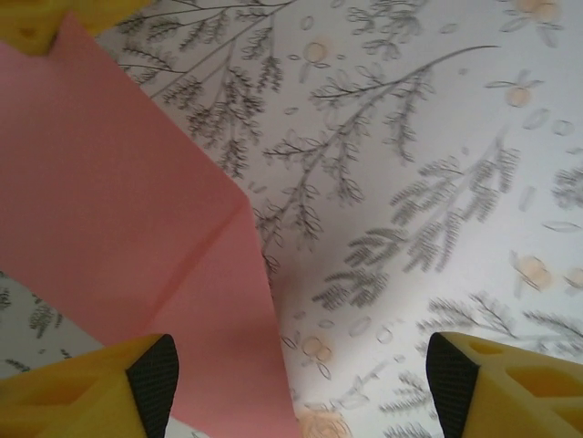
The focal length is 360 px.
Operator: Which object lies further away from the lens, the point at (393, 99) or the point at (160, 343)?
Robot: point at (393, 99)
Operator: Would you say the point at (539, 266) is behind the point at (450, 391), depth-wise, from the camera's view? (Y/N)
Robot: Y
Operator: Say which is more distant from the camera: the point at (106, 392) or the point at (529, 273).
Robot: point at (529, 273)
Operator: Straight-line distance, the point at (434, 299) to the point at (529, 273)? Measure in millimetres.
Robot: 42
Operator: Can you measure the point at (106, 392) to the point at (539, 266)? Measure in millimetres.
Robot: 165
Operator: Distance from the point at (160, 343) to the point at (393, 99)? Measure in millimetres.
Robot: 132
